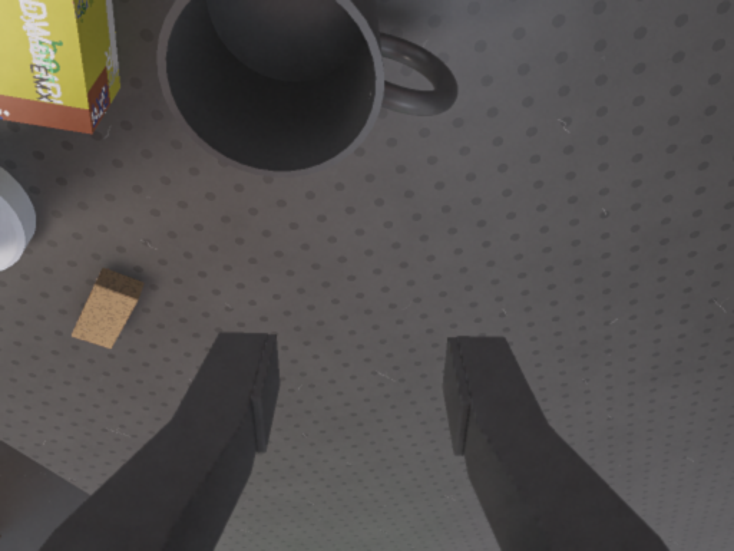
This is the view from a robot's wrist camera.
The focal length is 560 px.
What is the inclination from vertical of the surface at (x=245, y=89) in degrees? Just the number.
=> 0
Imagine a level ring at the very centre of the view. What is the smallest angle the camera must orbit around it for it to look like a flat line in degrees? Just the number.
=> 45
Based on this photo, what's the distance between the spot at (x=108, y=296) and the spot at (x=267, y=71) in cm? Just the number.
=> 19.1
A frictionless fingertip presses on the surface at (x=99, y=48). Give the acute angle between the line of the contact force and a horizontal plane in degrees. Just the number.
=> 0
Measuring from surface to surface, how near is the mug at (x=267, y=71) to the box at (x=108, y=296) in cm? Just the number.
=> 17.7
